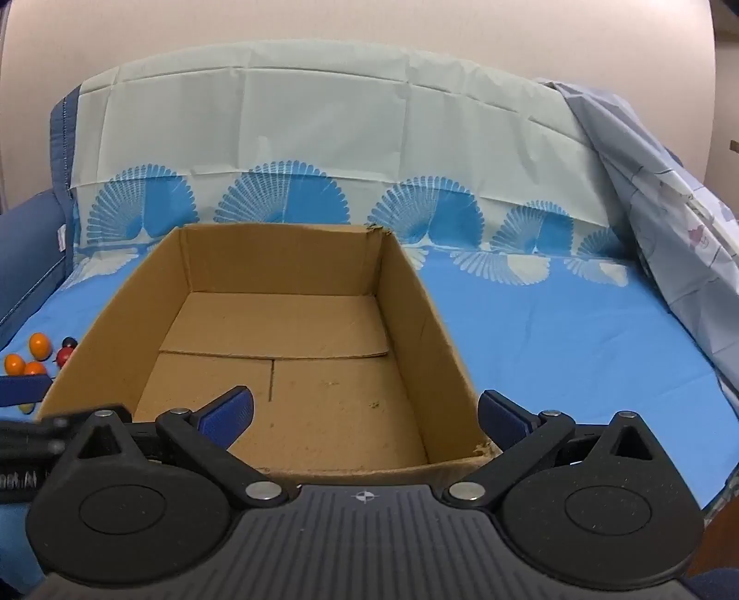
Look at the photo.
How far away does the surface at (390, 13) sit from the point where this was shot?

I'd estimate 611 millimeters.

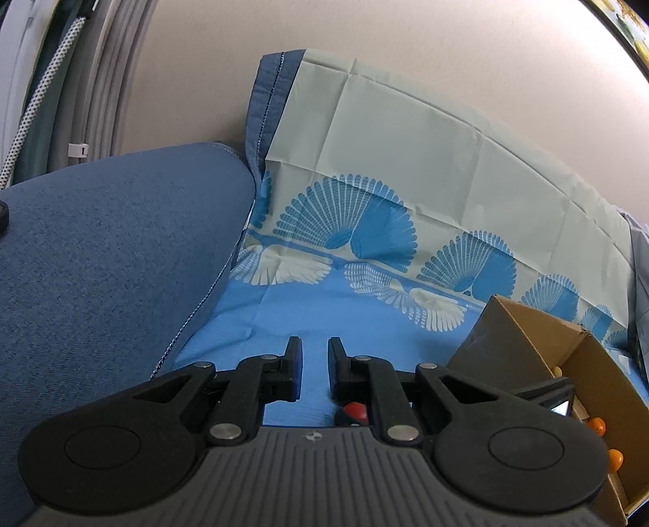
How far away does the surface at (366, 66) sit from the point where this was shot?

I'd estimate 496 millimeters.

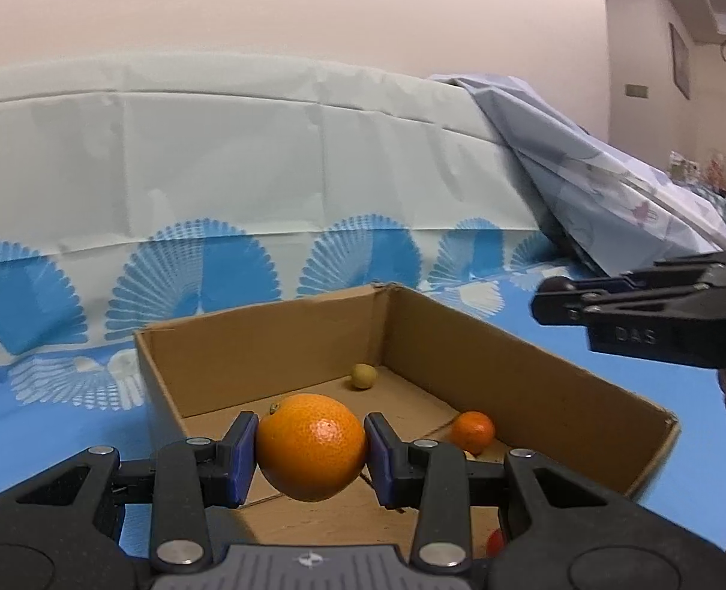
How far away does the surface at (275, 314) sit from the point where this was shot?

I'd estimate 423 millimeters.

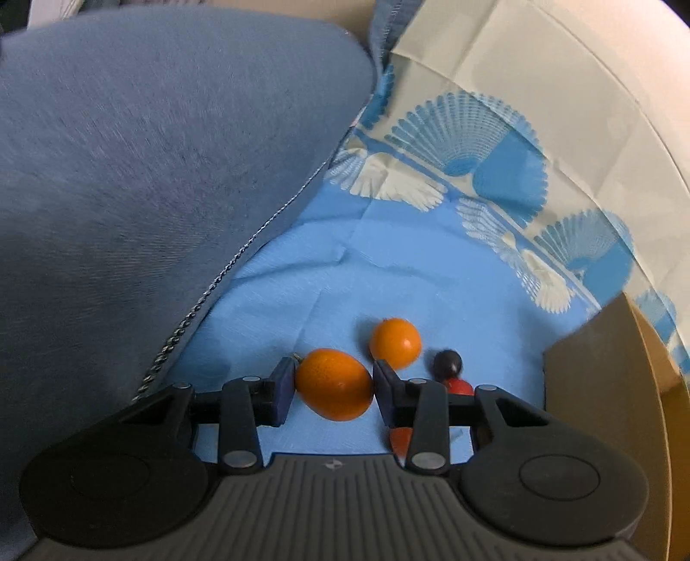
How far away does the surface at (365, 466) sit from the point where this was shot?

I'd estimate 59 millimeters.

